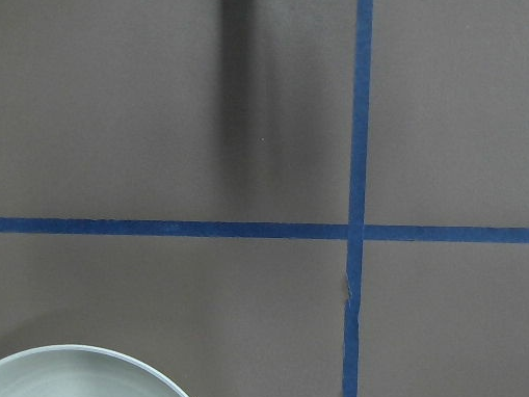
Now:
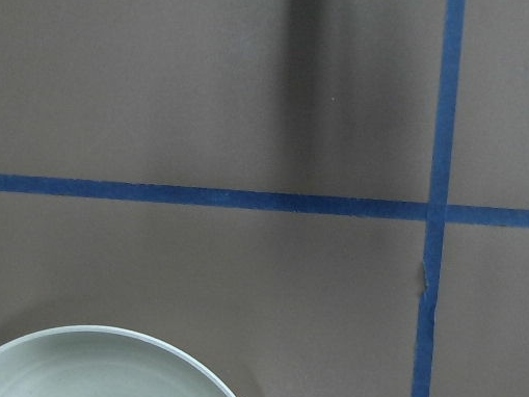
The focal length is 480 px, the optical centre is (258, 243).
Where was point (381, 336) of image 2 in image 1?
[315, 339]
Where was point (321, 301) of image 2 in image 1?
[262, 312]
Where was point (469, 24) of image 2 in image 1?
[374, 71]
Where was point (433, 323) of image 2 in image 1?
[358, 326]
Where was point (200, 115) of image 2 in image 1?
[149, 158]
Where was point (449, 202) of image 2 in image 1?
[365, 222]
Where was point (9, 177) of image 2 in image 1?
out of view
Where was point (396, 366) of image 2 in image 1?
[328, 364]
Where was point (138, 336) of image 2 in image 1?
[105, 351]
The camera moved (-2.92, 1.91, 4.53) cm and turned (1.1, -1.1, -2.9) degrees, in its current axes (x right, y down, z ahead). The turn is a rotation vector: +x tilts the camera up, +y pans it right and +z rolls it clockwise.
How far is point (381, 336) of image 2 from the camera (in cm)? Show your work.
Match in image 1: (315, 339)
Lens distortion: small
Corrected for the turn = (315, 339) rotated by (-1.1, 1.1, 2.9) degrees = (319, 352)
Shift in x = 319 - 381 = -62 px
Pixels from centre = 319 - 258 = 61 px
Depth = (focal length × move right - pixels from centre × move ahead) / shift = (480 × (-2.92) - 61 × 4.53) / (-62) = (-1401.6 - 276.33) / (-62) = -1677.93 / (-62) = 27.1 cm
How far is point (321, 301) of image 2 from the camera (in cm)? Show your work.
Match in image 1: (262, 312)
Lens distortion: small
Corrected for the turn = (262, 312) rotated by (-1.1, 1.1, 2.9) degrees = (267, 322)
Shift in x = 267 - 321 = -54 px
Pixels from centre = 267 - 258 = 9 px
Depth = (focal length × move right - pixels from centre × move ahead) / shift = (480 × (-2.92) - 9 × 4.53) / (-54) = (-1401.6 - 40.77) / (-54) = -1442.37 / (-54) = 26.7 cm
